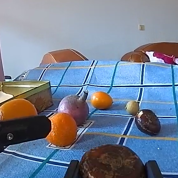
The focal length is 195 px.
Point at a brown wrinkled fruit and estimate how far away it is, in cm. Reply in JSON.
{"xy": [113, 173], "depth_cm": 10.1}
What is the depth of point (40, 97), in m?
0.37
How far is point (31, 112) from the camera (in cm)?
15.0
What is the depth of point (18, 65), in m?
2.35
